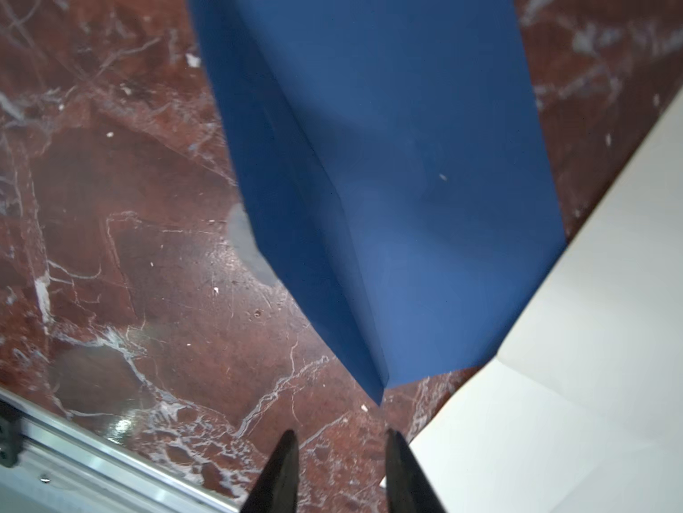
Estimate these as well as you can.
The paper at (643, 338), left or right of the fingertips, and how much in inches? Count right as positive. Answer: 5.7
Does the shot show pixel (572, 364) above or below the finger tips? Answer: above
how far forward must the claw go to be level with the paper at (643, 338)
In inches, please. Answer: 2.2
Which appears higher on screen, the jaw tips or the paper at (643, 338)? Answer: the paper at (643, 338)
